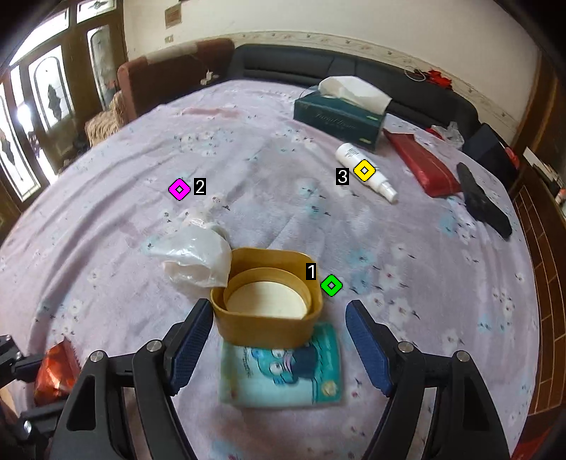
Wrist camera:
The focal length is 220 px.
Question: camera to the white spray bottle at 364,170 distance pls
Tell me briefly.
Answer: Somewhere near 23.2 centimeters.

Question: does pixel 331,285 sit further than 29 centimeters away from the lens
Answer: no

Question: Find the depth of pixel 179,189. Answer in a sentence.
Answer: I'd estimate 22.7 centimeters.

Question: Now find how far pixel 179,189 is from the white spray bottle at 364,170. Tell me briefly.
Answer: roughly 21.7 centimeters

